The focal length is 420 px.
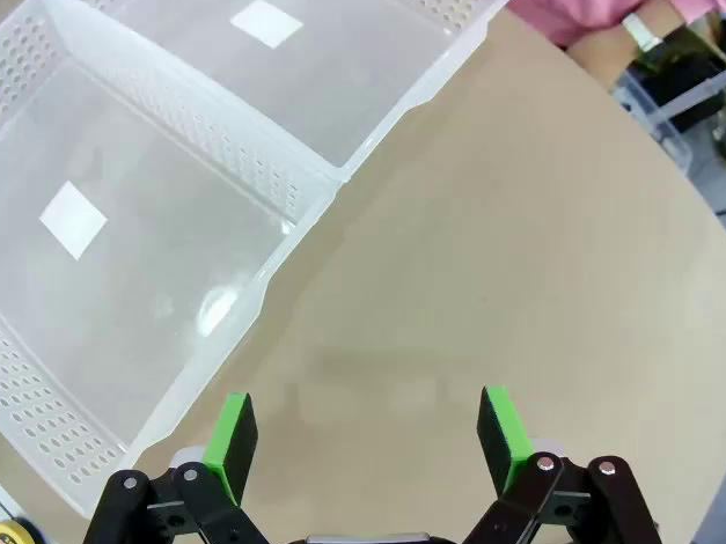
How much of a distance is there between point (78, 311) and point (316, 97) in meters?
0.221

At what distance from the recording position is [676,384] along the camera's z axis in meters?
0.299

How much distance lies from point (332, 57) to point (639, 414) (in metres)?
0.382

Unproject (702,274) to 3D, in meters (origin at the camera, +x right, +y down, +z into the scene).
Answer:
(0.340, 0.001, 0.323)

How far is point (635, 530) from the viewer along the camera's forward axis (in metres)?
0.065

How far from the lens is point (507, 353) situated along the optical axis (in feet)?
0.906

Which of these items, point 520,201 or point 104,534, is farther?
point 520,201

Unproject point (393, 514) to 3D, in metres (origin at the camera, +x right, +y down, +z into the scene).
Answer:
(0.020, 0.161, 0.247)

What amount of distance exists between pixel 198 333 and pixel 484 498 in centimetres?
22.3

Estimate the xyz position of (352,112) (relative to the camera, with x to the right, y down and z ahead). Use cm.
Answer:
(-0.7, -11.3, 28.3)

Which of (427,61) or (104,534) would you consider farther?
(427,61)

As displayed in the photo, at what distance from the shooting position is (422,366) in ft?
0.872

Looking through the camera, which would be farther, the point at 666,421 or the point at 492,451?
the point at 666,421

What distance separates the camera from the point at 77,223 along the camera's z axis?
0.241 m

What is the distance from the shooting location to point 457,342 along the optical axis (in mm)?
272

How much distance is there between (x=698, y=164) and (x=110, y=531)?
6.490 ft

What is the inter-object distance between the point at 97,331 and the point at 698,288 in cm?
51.0

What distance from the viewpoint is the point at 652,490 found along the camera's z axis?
0.918 feet

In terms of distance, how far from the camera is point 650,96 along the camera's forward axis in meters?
1.365

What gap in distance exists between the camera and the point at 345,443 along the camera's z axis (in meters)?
0.250

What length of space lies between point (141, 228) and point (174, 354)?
3.35 inches

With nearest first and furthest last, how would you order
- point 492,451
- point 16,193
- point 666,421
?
point 492,451 < point 16,193 < point 666,421

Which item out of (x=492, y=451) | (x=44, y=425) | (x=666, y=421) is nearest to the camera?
(x=492, y=451)
